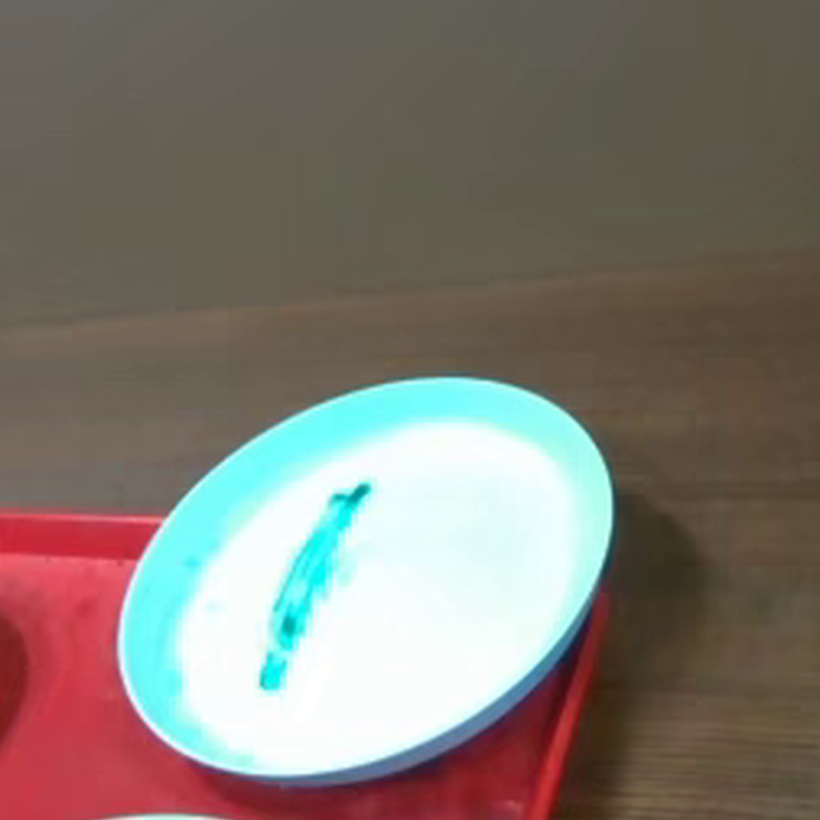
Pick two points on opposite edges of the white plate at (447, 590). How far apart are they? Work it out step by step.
True size ≈ 18.0 cm
Opposite edges: (135, 701), (603, 466)
Size in pixels = √((603 - 135)² + (701 - 466)²) = 524 px
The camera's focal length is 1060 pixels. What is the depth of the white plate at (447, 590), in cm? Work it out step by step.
Distance from the camera = focal length · true size / size in pixels = 1060 · 18.0 / 524 = 36.4 cm
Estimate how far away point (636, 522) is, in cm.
41.4
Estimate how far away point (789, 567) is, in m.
0.371
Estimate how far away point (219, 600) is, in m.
0.398
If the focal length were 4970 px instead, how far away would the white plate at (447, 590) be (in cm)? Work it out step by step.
Distance from the camera = focal length · true size / size in pixels = 4970 · 18.0 / 524 = 170.7 cm
